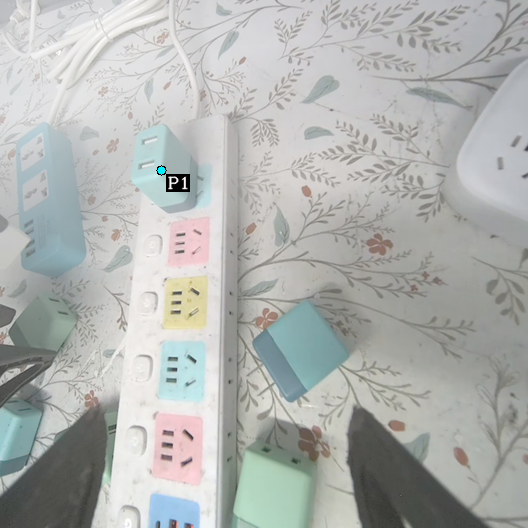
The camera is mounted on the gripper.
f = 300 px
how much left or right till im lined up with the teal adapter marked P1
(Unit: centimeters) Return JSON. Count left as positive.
{"left_cm": 3.9}
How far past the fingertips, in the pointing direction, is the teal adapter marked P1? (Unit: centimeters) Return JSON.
{"value_cm": 13.2}
